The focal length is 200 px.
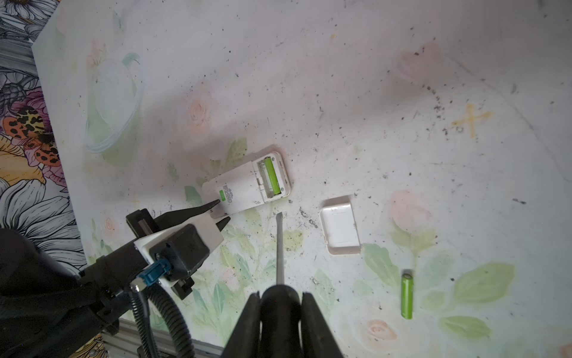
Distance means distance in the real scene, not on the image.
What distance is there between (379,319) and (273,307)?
0.215 m

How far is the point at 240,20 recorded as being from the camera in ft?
0.838

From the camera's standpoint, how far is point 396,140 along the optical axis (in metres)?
0.200

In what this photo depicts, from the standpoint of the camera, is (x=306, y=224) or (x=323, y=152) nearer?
(x=323, y=152)

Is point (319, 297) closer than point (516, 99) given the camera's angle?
No

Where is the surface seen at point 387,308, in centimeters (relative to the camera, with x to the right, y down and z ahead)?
(12.2, 12.6, 22.7)

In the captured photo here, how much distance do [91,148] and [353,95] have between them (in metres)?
0.580

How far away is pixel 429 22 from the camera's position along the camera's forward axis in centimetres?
17.7

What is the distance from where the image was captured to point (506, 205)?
0.172 metres

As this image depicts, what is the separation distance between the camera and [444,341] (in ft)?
0.679

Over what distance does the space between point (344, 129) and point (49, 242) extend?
783 mm

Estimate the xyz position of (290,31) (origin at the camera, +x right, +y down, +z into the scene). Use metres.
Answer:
(0.011, -0.171, 0.230)

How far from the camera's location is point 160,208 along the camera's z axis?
384 millimetres

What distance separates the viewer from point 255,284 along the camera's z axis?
1.009ft

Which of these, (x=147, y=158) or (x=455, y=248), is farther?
(x=147, y=158)

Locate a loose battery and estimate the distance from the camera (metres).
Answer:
(407, 297), 0.212 metres

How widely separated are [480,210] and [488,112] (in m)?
0.079

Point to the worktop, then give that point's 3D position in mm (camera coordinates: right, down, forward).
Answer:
(371, 92), at (92, -92, 203)

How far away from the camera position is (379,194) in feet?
0.702

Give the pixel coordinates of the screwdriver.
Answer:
(280, 248)
